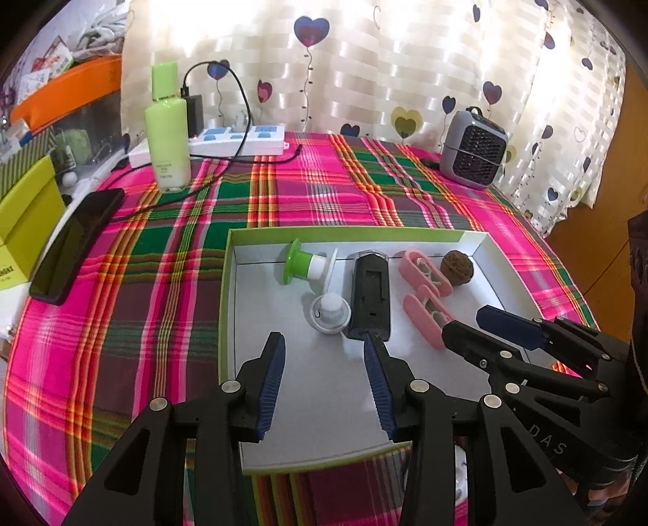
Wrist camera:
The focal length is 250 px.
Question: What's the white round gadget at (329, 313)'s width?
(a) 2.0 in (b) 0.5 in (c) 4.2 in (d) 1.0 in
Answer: d

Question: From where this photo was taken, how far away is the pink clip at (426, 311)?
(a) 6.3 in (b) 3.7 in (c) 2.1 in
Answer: a

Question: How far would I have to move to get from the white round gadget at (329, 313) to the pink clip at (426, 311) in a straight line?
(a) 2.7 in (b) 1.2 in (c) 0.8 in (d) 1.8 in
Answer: a

